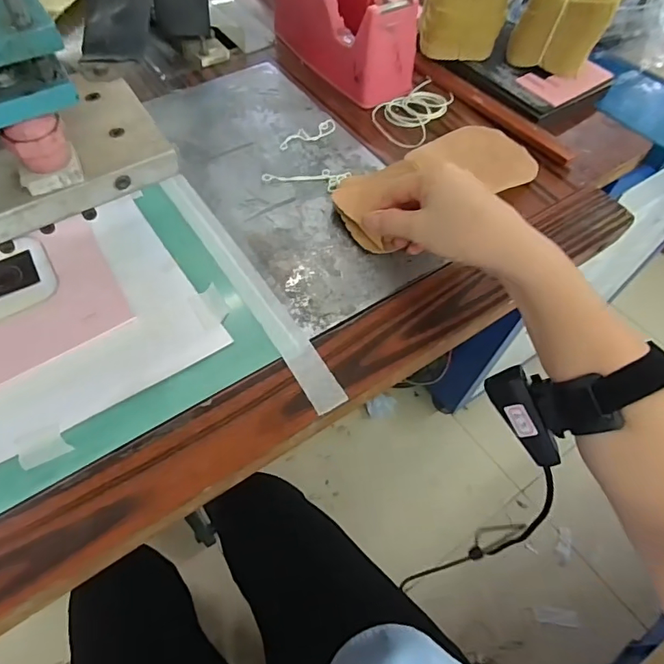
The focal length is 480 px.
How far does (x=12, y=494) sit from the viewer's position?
0.288 meters

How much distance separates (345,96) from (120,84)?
26.5 cm

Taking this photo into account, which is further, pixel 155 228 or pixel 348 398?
pixel 155 228

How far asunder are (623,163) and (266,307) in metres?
0.417

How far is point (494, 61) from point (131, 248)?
17.63 inches

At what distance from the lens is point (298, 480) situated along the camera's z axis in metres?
1.044

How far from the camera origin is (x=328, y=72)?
531 millimetres

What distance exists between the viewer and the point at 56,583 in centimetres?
27.1

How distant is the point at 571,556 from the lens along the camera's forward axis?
3.328ft

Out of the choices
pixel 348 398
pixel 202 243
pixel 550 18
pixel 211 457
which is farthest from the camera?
pixel 550 18

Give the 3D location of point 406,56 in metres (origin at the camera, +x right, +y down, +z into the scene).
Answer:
(0.077, -0.289, 0.497)

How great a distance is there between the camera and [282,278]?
388 millimetres

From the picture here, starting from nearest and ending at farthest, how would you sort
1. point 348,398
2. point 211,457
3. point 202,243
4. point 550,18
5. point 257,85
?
point 211,457
point 348,398
point 202,243
point 550,18
point 257,85

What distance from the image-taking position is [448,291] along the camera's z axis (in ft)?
1.276

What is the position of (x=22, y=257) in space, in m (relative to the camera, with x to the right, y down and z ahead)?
(-0.258, -0.062, 0.380)

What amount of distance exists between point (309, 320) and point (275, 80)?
33.3cm

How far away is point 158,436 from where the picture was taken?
315 millimetres

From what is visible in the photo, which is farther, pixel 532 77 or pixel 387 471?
pixel 387 471

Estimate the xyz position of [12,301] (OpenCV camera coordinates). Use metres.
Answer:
(-0.253, -0.024, 0.360)

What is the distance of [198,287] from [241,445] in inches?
5.29

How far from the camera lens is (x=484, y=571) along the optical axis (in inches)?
39.19

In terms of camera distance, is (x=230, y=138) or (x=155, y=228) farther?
(x=230, y=138)

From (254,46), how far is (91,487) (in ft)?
1.751
